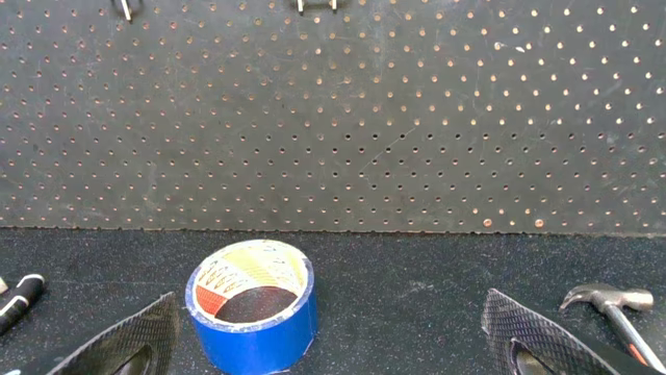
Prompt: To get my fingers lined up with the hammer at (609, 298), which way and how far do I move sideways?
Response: From here, 211 mm right.

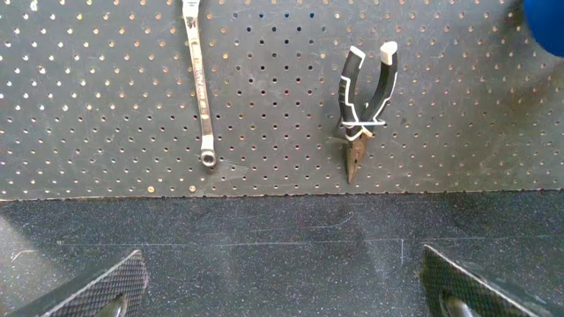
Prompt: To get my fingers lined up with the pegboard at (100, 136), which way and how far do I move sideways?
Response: From here, 221 mm left.

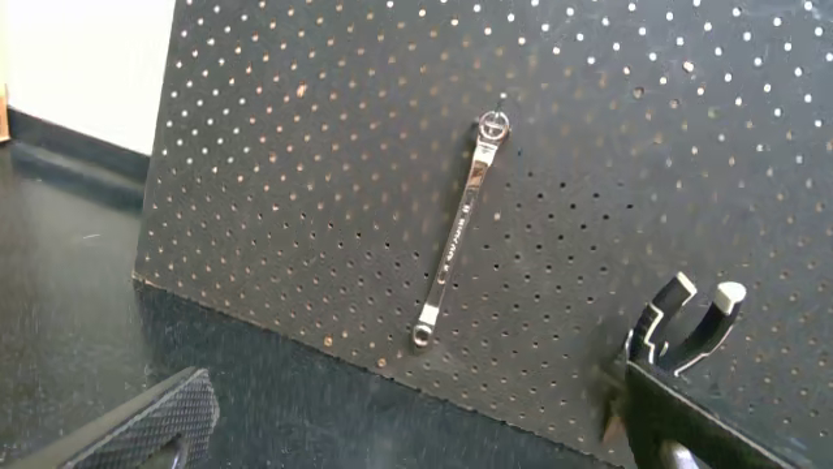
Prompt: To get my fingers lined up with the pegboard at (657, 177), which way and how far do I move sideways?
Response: From here, 169 mm right.

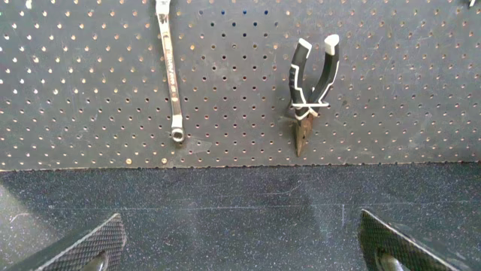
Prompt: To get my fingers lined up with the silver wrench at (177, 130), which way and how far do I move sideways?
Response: From here, 92 mm left.

